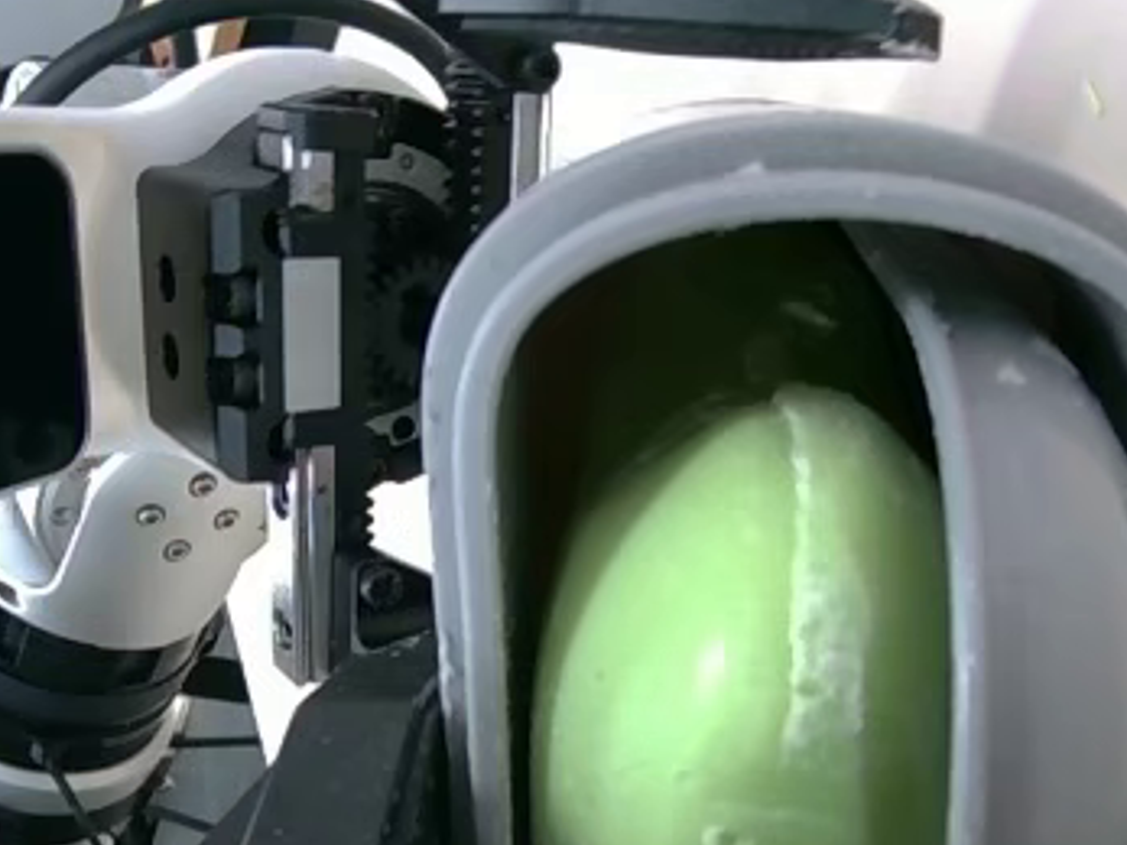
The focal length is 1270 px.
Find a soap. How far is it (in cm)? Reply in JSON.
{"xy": [738, 667], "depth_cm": 5.8}
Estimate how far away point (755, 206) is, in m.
0.060
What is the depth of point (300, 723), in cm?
7.2
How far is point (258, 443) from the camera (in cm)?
15.7
